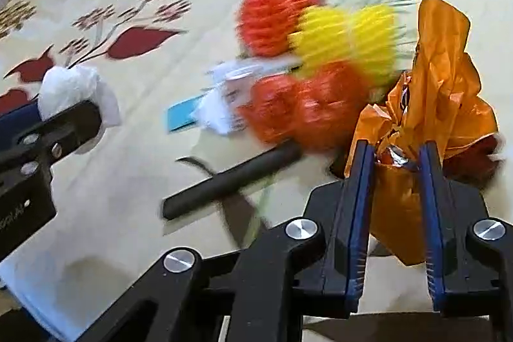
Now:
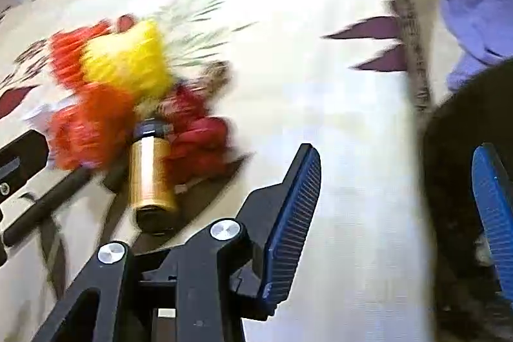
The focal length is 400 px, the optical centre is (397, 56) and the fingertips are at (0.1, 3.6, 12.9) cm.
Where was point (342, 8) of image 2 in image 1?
out of view
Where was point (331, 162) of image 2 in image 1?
out of view
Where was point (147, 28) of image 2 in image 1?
[378, 12]
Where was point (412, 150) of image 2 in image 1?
out of view
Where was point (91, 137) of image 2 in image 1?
[325, 116]
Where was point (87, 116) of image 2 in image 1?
[320, 92]
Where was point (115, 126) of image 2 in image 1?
[356, 109]
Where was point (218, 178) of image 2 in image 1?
[471, 179]
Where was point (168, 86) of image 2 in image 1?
[392, 75]
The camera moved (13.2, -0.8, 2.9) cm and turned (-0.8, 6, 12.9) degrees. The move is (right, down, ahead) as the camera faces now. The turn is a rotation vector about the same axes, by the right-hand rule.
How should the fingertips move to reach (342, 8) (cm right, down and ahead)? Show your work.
Same point in image 1: out of view, so can't triangulate
Depth: about 30.5 cm
Right of the camera = (x - centre x) * depth / focal length = (342 - 397) * 30.5 / 400 = -4.2 cm
Down from the camera = (y - centre y) * depth / focal length = (8 - 56) * 30.5 / 400 = -3.7 cm
Offset = (right, down, depth) - fingertips = (-4.2, -3.7, 30.5) - (0.1, 3.6, 12.9) = (-4.3, -7.3, 17.6) cm
Between the fingers? no
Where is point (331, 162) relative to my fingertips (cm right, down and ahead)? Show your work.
Same point in image 1: out of view, so can't triangulate
Depth: about 19.2 cm
Right of the camera: about -3.3 cm
Down from the camera: about 5.3 cm
Offset = (right, down, depth) - fingertips = (-3.3, 5.3, 19.2) - (0.1, 3.6, 12.9) = (-3.4, 1.7, 6.3) cm
Between the fingers? no
